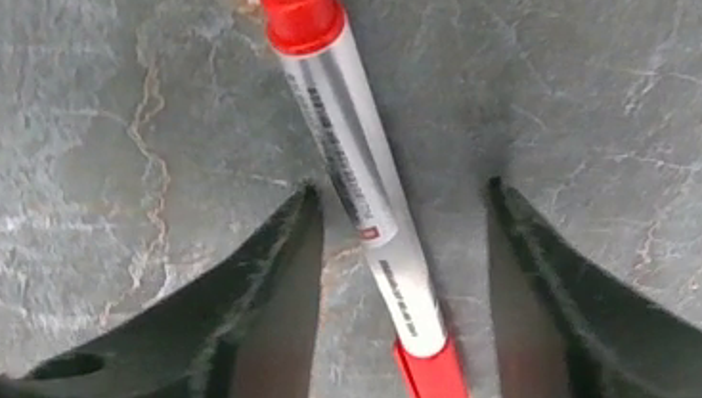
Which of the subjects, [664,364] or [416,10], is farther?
[416,10]

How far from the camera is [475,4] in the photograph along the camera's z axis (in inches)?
4.51

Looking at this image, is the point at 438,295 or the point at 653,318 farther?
the point at 438,295

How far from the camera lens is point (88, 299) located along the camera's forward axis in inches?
6.99

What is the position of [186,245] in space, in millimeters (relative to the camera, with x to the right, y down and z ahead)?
(-31, 9, 163)

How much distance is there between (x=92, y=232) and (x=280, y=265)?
67mm

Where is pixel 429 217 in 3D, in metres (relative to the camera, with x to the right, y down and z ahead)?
(0.015, 0.003, 0.156)

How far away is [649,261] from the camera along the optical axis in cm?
17.0

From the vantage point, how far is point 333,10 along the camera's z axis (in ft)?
0.355

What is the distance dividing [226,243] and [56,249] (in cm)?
3.2

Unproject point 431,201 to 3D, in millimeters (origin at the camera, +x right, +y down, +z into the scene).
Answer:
(15, 0, 152)

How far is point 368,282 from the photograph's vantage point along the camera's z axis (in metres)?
0.174

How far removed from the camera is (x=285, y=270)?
0.327 ft

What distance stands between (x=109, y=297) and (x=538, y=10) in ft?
0.358

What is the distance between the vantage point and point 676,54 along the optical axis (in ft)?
0.402

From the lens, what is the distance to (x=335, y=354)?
20.1cm

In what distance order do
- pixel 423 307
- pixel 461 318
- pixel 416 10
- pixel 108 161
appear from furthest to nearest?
pixel 461 318 > pixel 423 307 > pixel 108 161 > pixel 416 10

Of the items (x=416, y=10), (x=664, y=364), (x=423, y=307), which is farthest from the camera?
(x=423, y=307)

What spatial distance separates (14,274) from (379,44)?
9.3cm

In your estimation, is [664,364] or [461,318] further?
[461,318]

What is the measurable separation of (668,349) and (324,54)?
0.059 m

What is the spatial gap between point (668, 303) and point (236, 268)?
0.398 feet

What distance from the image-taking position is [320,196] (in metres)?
0.145
